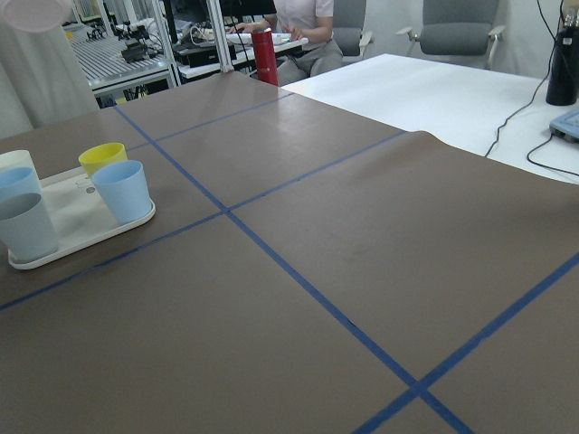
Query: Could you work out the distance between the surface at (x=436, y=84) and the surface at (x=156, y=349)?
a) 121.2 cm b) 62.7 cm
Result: a) 121.2 cm
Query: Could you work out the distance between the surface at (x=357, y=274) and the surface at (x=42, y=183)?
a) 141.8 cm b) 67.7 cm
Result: b) 67.7 cm
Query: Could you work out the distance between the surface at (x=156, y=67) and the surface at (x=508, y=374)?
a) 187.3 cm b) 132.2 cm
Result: a) 187.3 cm
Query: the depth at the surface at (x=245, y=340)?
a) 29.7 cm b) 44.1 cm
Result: b) 44.1 cm
